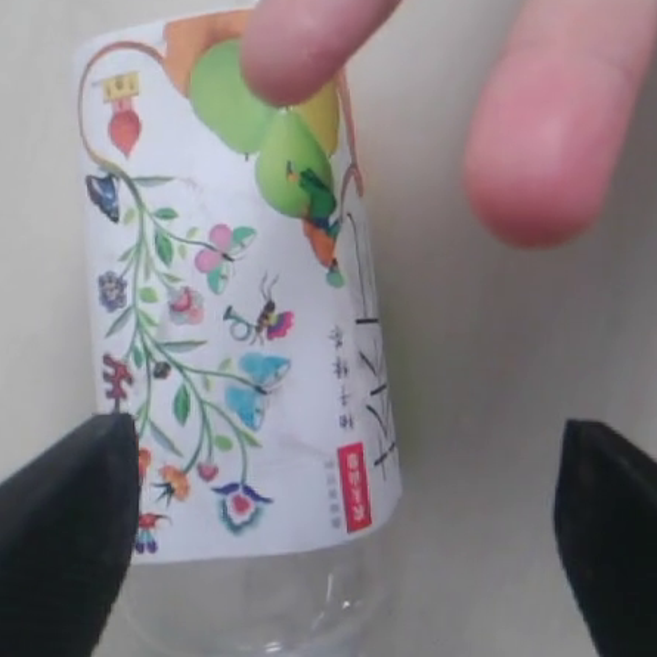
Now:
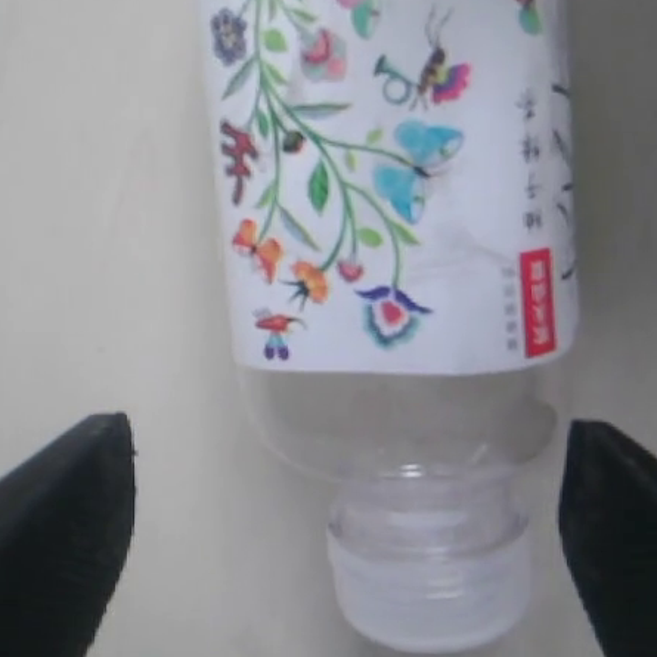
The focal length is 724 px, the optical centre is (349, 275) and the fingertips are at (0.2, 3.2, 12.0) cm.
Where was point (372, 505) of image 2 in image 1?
out of view
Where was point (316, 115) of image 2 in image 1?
[180, 350]
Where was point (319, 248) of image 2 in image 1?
[182, 454]
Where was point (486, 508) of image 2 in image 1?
out of view
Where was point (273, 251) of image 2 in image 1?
[145, 458]
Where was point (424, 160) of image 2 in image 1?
[263, 381]
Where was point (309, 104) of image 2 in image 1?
[174, 341]
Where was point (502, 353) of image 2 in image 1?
[328, 531]
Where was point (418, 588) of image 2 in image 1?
out of view
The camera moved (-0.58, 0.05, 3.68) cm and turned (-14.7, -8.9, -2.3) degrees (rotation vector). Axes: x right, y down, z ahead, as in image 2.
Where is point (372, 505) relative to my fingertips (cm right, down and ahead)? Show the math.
Same point in image 1: out of view, so can't triangulate
Depth ≈ 13.6 cm
Right of the camera = (x − centre x) × depth ÷ focal length = (372 − 349) × 13.6 ÷ 724 = 0.4 cm
Down from the camera = (y − centre y) × depth ÷ focal length = (505 − 275) × 13.6 ÷ 724 = 4.3 cm
Offset = (right, down, depth) − fingertips = (0.4, 4.3, 13.6) − (0.2, 3.2, 12.0) = (0.2, 1.1, 1.6) cm
Between the fingers? maybe
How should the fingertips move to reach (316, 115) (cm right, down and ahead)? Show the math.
Same point in image 1: (180, 350)
Lens distortion: small
Corrected for the turn = (180, 350) rotated by (14.7, 8.9, 2.3) degrees = (296, 159)
Parallax in y = 159 − 115 = 44 px
Pixels from centre = 159 − 275 = -116 px
Depth = (focal length × move down − pixels from centre × move ahead) ÷ parallax = (724 × 0.05 − (-116) × 3.68) ÷ 44 = (36.2 − (-426.88)) ÷ 44 = 463.08 ÷ 44 = 10.5 cm
Right of the camera = (x − centre x) × depth ÷ focal length = (316 − 349) × 10.5 ÷ 724 = -0.5 cm
Down from the camera = (y − centre y) × depth ÷ focal length = (115 − 275) × 10.5 ÷ 724 = -2.3 cm
Offset = (right, down, depth) − fingertips = (-0.5, -2.3, 10.5) − (0.2, 3.2, 12.0) = (-0.7, -5.5, -1.5) cm
Between the fingers? no
